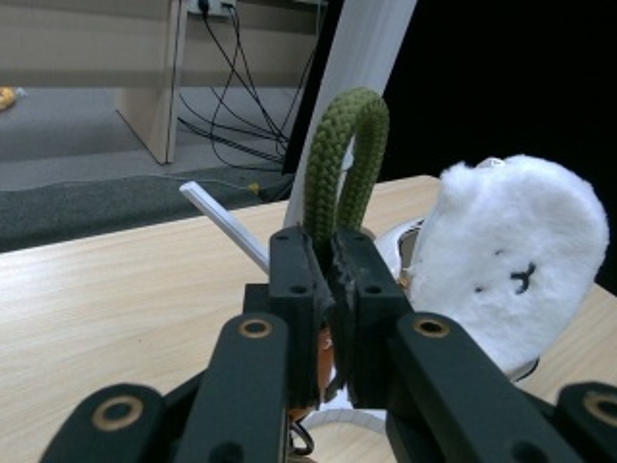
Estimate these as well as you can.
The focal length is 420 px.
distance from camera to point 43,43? 117 cm
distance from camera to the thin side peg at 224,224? 18 cm
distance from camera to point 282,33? 157 cm
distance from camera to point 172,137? 157 cm
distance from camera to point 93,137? 164 cm
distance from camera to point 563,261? 27 cm
